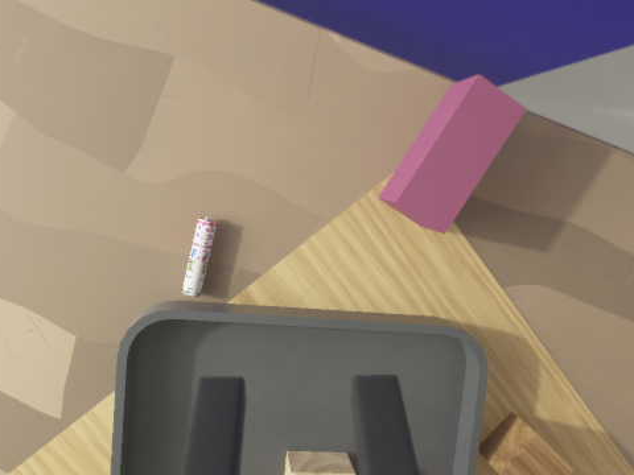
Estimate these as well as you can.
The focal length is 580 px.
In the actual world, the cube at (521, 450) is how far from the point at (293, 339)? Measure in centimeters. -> about 14.7 centimetres
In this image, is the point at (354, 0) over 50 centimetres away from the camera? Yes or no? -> yes
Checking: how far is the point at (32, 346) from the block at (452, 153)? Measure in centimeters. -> about 25.7 centimetres
